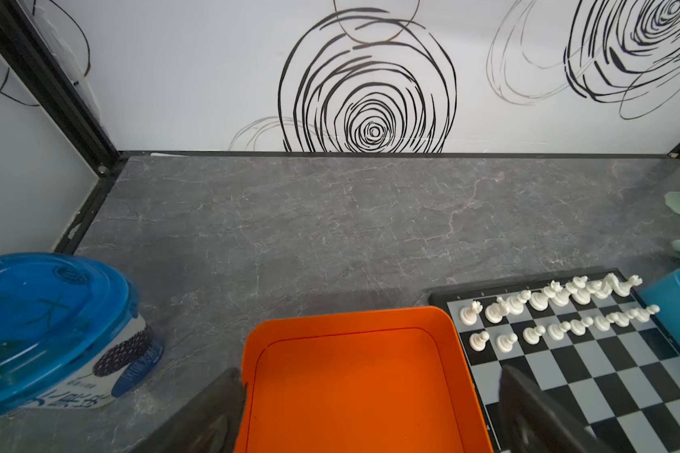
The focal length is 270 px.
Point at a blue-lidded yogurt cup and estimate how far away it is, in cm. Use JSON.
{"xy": [75, 348], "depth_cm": 16.4}
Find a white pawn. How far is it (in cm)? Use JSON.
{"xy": [478, 339], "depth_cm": 27.6}
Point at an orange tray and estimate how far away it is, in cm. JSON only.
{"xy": [360, 388], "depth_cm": 25.6}
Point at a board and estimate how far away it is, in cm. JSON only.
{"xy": [620, 376], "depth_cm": 28.2}
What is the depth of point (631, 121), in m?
0.576
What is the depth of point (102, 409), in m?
0.225
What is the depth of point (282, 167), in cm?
43.1
